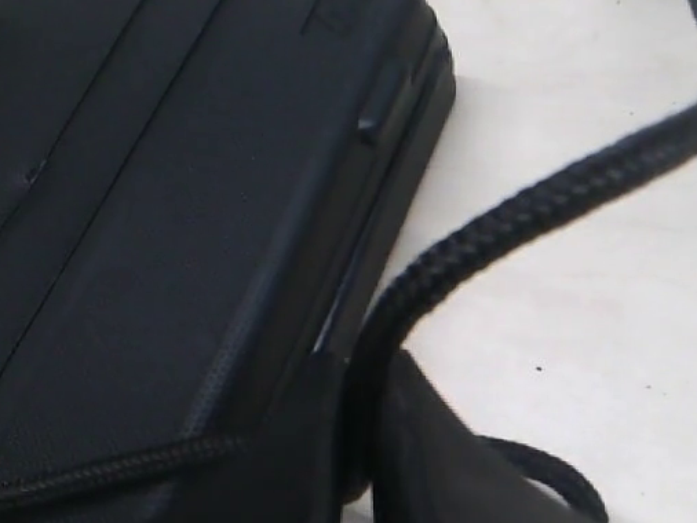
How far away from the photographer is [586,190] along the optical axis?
3.66 inches

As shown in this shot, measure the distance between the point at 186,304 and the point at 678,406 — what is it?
0.139m

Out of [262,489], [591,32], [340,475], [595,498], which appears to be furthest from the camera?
[591,32]

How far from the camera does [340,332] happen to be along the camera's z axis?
213mm

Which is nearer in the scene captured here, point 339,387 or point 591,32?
point 339,387

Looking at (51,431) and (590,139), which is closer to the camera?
(51,431)

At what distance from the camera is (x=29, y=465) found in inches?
7.13

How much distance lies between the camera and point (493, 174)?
24.6 cm

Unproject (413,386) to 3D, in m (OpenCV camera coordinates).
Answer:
(0.010, 0.018, 0.102)

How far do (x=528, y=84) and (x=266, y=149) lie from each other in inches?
4.47

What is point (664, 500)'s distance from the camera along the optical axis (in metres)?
0.183

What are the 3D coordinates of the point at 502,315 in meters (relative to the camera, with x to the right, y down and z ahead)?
(0.050, 0.018, 0.222)

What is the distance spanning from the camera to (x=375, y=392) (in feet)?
0.341

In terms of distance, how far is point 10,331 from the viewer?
8.08 inches

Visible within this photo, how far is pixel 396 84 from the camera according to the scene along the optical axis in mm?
207

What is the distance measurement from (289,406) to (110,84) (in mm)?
186

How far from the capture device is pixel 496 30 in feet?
0.905

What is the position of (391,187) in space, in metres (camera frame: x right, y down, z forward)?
(0.014, -0.024, 0.221)

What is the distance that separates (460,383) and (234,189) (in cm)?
9.3

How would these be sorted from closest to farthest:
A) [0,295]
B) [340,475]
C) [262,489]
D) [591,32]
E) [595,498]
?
1. [262,489]
2. [340,475]
3. [595,498]
4. [0,295]
5. [591,32]

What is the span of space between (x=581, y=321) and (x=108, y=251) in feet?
0.481

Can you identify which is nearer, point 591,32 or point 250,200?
point 250,200
